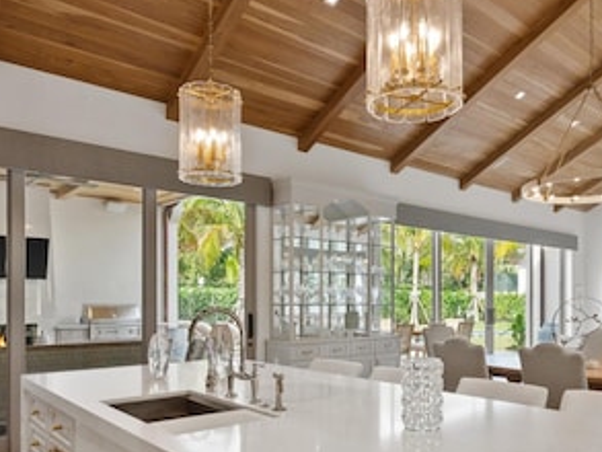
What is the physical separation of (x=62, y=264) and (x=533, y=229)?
7146 mm

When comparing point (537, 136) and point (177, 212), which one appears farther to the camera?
point (537, 136)

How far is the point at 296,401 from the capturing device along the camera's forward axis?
2.16 m

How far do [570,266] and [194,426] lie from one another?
9853 mm

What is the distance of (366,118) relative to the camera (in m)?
6.27

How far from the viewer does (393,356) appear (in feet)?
21.2

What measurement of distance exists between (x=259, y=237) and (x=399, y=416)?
420cm

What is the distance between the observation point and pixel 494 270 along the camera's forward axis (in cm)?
895

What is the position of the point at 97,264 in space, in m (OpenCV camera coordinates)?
(-1.71, 0.36, 5.11)

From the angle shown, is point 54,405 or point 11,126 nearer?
point 54,405

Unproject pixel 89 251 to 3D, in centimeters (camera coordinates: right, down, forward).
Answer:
(-176, 25, 509)

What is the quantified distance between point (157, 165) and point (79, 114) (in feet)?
2.30

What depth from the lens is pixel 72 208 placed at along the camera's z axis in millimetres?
5043

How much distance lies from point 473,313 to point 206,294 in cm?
462

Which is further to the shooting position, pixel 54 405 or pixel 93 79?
pixel 93 79

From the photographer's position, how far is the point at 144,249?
206 inches

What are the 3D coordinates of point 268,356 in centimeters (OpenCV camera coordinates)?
(-32, 134, 574)

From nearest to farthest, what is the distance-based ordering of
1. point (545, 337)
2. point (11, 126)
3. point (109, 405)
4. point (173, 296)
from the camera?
point (109, 405), point (11, 126), point (173, 296), point (545, 337)

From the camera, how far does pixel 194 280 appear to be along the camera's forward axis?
5.82 meters

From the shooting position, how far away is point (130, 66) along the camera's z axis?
16.5 feet

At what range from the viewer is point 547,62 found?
19.8ft

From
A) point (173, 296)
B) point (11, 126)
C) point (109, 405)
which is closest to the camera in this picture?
point (109, 405)

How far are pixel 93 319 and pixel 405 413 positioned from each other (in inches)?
155
